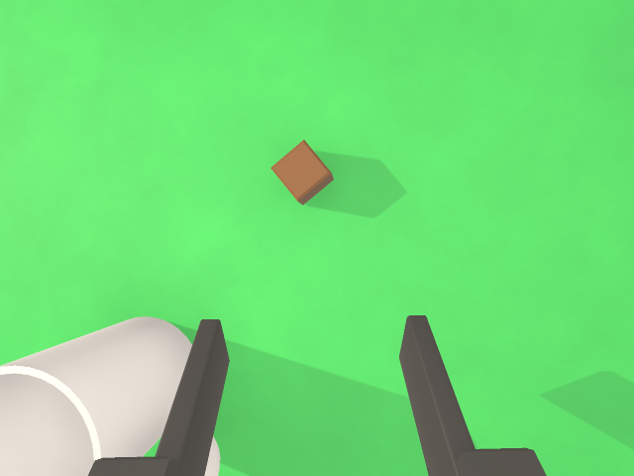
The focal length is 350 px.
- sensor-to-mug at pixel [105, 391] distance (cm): 14.5
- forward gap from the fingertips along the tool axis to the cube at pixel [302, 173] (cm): 8.9
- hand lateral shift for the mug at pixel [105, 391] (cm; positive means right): -8.6
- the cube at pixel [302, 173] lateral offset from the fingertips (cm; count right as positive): -0.5
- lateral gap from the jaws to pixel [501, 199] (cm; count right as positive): 10.8
